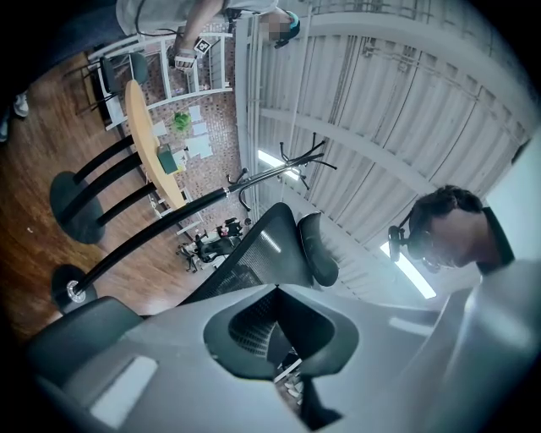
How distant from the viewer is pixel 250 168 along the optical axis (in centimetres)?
323.5

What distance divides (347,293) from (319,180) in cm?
323.9

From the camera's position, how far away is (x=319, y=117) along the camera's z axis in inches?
66.92

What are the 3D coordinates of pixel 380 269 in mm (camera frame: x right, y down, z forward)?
(2186, 1021, 2072)

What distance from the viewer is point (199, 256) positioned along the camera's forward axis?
2142 mm

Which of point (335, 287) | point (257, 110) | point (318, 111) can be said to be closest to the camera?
point (318, 111)

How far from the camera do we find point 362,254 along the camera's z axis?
2.280m

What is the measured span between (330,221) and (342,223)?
0.274 metres

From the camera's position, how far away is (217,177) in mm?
3028

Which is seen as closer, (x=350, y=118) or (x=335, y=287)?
(x=350, y=118)

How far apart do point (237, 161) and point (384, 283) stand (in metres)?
4.599

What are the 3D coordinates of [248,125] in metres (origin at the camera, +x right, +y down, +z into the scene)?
(-0.585, -2.125, 2.472)

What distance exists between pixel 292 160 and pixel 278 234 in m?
0.527

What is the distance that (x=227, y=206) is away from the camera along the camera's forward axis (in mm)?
3834

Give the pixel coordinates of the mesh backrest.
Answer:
(254, 263)

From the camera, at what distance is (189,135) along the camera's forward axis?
6.649 feet

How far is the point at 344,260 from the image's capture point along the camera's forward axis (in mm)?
2828

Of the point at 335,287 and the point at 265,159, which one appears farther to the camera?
the point at 335,287

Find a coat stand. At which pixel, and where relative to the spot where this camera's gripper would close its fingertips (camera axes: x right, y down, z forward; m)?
(279,173), offset (0.021, -0.302, 0.558)
